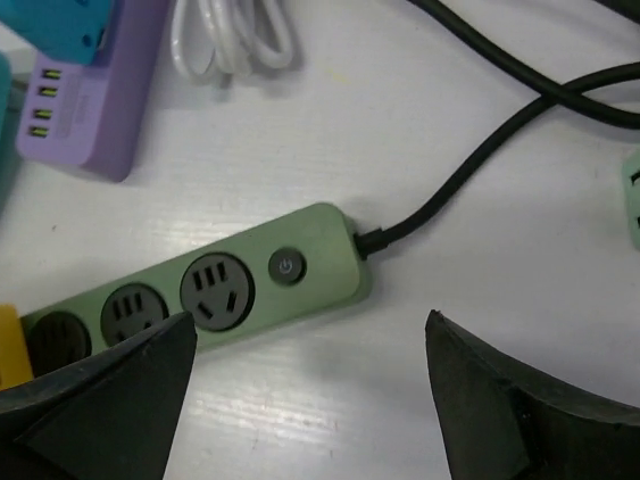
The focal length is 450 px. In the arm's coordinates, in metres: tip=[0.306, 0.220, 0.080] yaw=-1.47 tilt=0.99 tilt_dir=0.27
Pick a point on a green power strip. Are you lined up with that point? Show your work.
Green power strip: at (281, 272)
Where the gripper would land if it went straight down: (350, 321)
Gap right in the picture: about -0.024 m
Gap up in the picture: about 0.023 m
Picture right, in the arm's axes = (cos(yaw), sin(yaw)) = (cos(-1.47), sin(-1.47)) = (0.101, -0.995)
Picture up, in the arm's axes = (-sin(yaw), cos(yaw)) = (0.995, 0.101)
Move = gap right * picture right + gap up * picture up = -0.024 * (0.101, -0.995) + 0.023 * (0.995, 0.101) = (0.020, 0.026) m
Target = tip + move = (0.306, 0.220) + (0.020, 0.026) = (0.326, 0.246) m
Length of the move = sqrt(0.020^2 + 0.026^2) = 0.033 m
Lined up (within 0.02 m)? 0.033 >= 0.02, so no
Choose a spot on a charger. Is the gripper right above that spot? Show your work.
Charger: at (66, 29)
Where the gripper would land if it went straight down: (350, 321)
Gap right in the picture: about -0.117 m
Gap up in the picture: about 0.132 m
Picture right, in the arm's axes = (cos(yaw), sin(yaw)) = (cos(-1.47), sin(-1.47)) = (0.101, -0.995)
Picture up, in the arm's axes = (-sin(yaw), cos(yaw)) = (0.995, 0.101)
Move = gap right * picture right + gap up * picture up = -0.117 * (0.101, -0.995) + 0.132 * (0.995, 0.101) = (0.120, 0.130) m
Target = tip + move = (0.306, 0.220) + (0.120, 0.130) = (0.426, 0.350) m
Length of the move = sqrt(0.120^2 + 0.130^2) = 0.177 m
Lined up (within 0.02 m)? 0.177 >= 0.02, so no
